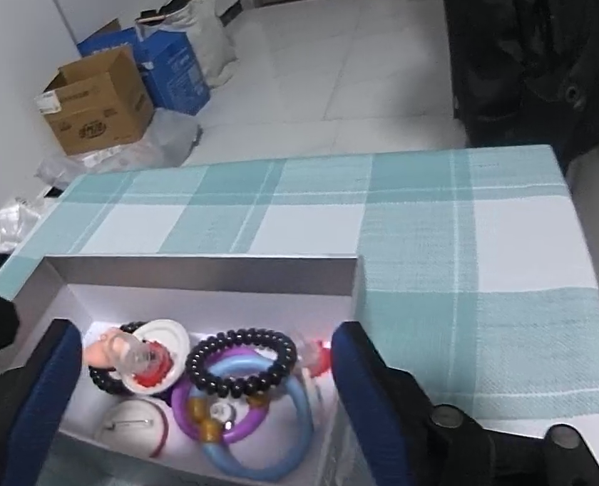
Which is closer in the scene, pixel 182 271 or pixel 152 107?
pixel 182 271

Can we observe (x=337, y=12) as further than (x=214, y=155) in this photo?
Yes

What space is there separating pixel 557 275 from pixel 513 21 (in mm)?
254

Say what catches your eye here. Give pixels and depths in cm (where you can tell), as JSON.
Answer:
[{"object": "light blue ring", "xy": [267, 462]}, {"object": "box", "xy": [203, 269], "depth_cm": 19.9}, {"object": "purple ring", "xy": [179, 404]}, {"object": "black spiral-bead bracelet", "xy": [242, 361]}, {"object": "brown cardboard carton", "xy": [99, 109], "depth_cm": 102.7}]

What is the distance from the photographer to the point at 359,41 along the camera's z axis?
1614mm

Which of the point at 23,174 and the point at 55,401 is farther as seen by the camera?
the point at 23,174

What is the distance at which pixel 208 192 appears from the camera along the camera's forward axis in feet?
1.134

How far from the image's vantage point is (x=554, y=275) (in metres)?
0.213

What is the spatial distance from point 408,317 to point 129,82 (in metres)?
1.081

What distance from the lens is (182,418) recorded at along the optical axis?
0.191m

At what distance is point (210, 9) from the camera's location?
1446mm

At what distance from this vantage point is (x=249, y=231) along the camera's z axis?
30.0 centimetres

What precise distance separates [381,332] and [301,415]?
6.1cm

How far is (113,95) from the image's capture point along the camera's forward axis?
1.006 meters

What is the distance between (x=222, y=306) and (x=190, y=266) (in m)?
0.029

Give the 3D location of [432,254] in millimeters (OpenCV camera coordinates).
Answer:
(78, 7, 250)

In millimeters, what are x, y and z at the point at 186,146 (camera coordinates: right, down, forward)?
(-322, -279, 1217)

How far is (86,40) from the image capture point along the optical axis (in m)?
1.198
